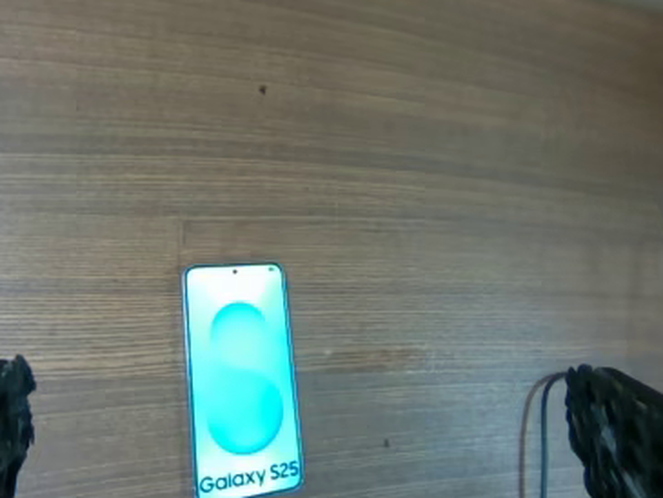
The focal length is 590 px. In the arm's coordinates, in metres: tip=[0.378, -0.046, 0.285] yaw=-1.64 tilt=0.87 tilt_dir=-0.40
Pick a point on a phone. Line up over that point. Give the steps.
Phone: pixel (238, 331)
Where the gripper would land: (131, 398)
Gap right in the picture ≈ 0.063 m
Gap up in the picture ≈ 0.042 m
Picture right, in the arm's axes = (cos(yaw), sin(yaw)) = (cos(-1.64), sin(-1.64)) = (-0.069, -0.998)
Picture up, in the arm's axes = (-sin(yaw), cos(yaw)) = (0.998, -0.069)
Move = gap right × picture right + gap up × picture up = 0.063 × (-0.069, -0.998) + 0.042 × (0.998, -0.069) = (0.038, -0.066) m
Target = tip + move = (0.378, -0.046) + (0.038, -0.066) = (0.416, -0.112) m
Length of the move = √(0.038² + (-0.066)²) = 0.076 m
Lined up before moving (within 0.02 m)? 0.076 ≥ 0.02, so no
